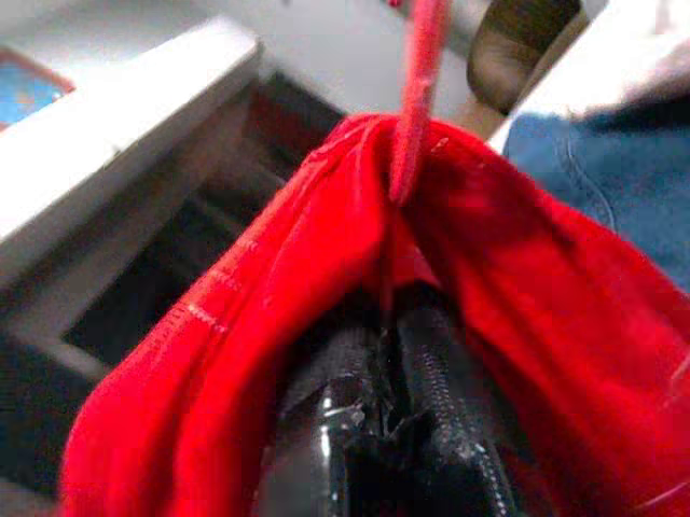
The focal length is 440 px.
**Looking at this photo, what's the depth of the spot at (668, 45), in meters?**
About 0.183 meters.

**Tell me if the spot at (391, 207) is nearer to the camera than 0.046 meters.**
no

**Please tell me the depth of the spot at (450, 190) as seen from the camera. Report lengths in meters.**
That's 0.089 meters.

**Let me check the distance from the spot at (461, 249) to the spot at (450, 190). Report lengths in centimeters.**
I'd say 1.3 centimeters.

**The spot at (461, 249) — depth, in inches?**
It's about 3.6 inches away.

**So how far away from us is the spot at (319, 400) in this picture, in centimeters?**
Close to 5.7 centimeters.

